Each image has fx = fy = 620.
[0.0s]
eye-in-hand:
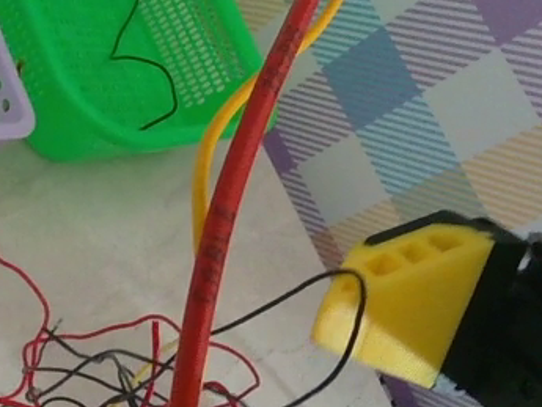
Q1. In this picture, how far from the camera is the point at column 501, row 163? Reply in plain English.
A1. The camera sees the point at column 501, row 163 at a depth of 69.8 cm.

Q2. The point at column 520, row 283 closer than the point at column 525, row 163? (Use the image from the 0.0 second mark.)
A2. Yes.

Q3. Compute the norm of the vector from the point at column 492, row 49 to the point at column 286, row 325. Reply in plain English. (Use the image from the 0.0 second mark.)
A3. The estimated distance from the point at column 286, row 325 to the point at column 492, row 49 is 35.5 cm.

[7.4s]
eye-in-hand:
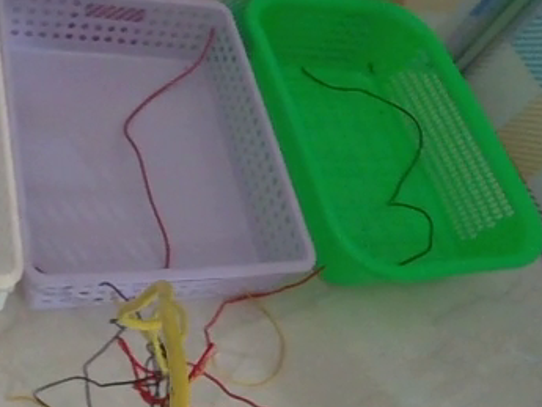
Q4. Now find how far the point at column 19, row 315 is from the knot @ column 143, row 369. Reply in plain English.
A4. A straight line from the knot @ column 143, row 369 to the point at column 19, row 315 would be 11.6 cm long.

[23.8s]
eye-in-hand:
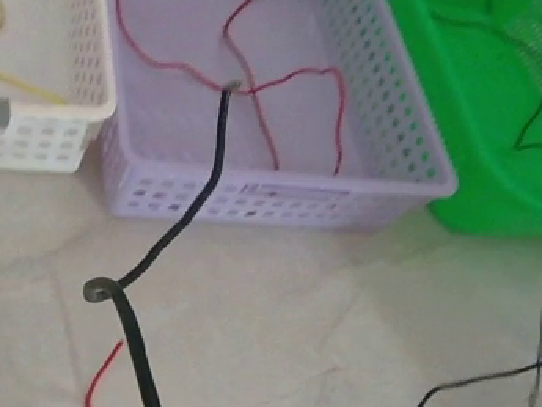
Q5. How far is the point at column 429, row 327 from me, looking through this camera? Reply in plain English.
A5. The point at column 429, row 327 lies at roughly 50.6 cm from the camera.

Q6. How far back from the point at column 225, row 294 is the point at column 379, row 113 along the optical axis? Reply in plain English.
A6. Along the optical axis, the point at column 379, row 113 is offset behind the point at column 225, row 294 by 11.5 cm.

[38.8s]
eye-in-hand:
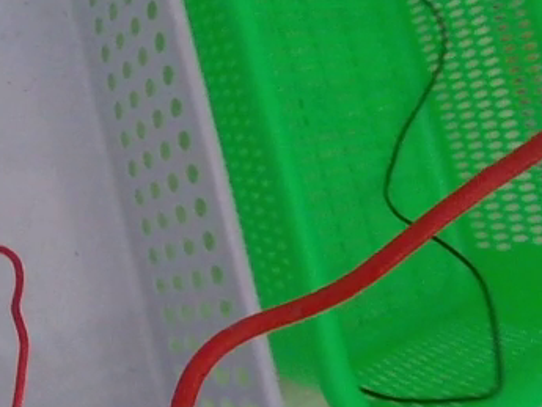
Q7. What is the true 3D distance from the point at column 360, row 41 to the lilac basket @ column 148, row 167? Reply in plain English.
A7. The distance separating the point at column 360, row 41 and the lilac basket @ column 148, row 167 is roughly 22.2 cm.

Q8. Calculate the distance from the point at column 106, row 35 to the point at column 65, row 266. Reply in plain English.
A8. Going straight from the point at column 106, row 35 to the point at column 65, row 266 covers 11.3 cm.

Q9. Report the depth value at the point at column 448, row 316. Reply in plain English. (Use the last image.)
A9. The distance from the camera to the point at column 448, row 316 comes out to 43.6 cm.

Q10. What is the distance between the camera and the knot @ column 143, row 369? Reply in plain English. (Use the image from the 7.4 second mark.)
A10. The z-distance from the camera to the knot @ column 143, row 369 is 51.6 cm.

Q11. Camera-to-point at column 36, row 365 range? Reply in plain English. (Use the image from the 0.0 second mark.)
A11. The range from the camera to the point at column 36, row 365 is 38.1 cm.

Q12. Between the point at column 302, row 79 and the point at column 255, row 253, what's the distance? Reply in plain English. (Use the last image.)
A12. In the real scene, the point at column 302, row 79 and the point at column 255, row 253 are separated by 16.8 cm, point to point.

